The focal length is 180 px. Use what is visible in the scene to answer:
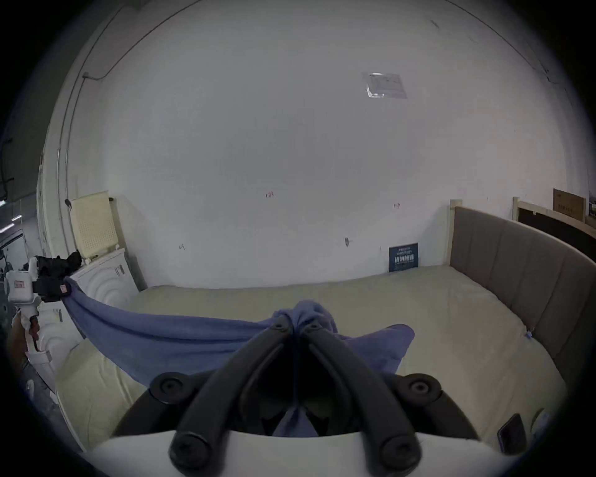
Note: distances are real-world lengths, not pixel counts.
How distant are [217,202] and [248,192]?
18.8 centimetres

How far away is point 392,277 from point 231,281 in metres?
0.881

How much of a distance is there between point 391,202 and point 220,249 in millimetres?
929

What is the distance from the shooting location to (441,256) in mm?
812

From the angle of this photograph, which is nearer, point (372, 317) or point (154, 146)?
point (372, 317)

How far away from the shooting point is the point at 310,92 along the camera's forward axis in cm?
65.4

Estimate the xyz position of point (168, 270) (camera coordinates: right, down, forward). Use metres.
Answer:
(-0.922, 0.226, 1.023)

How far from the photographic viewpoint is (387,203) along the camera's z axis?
0.777 m

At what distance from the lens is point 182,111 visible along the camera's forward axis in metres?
0.703

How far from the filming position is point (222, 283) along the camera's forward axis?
0.986 meters

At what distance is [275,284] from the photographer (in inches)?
37.33

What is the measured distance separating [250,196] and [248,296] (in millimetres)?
500

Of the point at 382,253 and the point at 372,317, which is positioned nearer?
the point at 372,317

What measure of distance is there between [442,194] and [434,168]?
14.9 centimetres

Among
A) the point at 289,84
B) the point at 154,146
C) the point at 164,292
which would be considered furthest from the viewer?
the point at 164,292

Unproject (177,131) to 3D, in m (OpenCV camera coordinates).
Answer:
(-0.699, -0.624, 0.742)

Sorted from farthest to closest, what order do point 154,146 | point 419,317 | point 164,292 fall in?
point 164,292, point 154,146, point 419,317

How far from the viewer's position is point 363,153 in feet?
2.371

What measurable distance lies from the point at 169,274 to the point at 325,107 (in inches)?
55.63

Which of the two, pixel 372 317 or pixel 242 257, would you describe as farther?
pixel 242 257

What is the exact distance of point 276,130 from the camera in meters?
0.725

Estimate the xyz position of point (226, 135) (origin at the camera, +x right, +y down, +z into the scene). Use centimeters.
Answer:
(-36.1, -51.9, 74.4)

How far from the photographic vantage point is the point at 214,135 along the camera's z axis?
74.5cm
